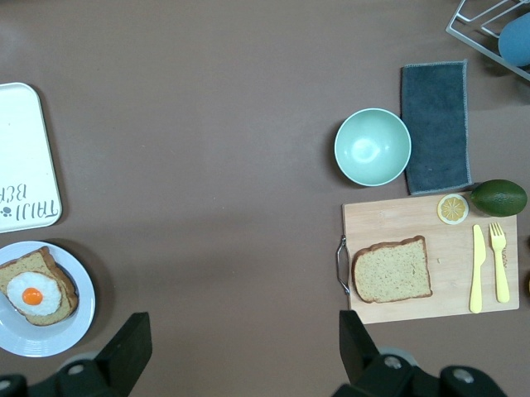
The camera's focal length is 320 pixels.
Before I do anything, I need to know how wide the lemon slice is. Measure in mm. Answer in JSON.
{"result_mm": 58}
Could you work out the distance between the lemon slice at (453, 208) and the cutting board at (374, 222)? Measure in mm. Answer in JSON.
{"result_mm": 150}
